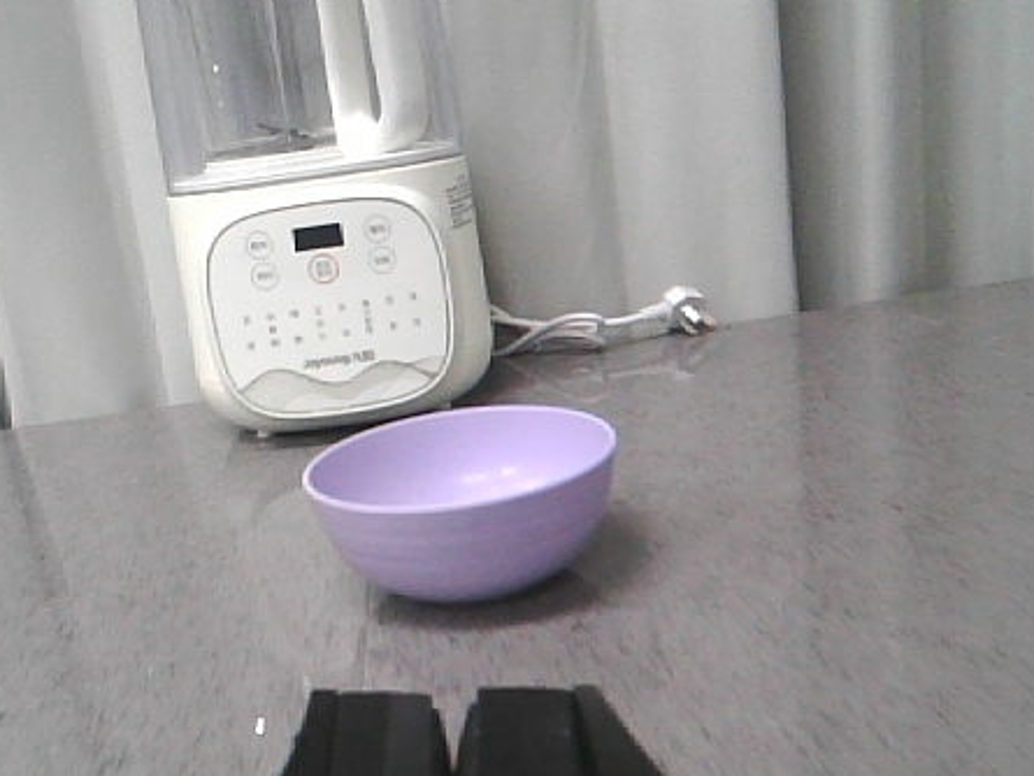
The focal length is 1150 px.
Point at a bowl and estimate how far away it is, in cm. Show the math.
Pixel: (449, 528)
Opposite edges: (322, 523), (610, 487)
Apparent size = sqrt((610 - 322)^2 + (523 - 487)^2) = 290 px
Actual size ≈ 11.6 cm
Depth = focal length * actual size / apparent size = 1150 * 11.6 / 290 = 46.0 cm
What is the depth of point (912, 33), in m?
0.878
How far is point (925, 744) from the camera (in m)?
0.341
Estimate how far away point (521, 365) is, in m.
0.867
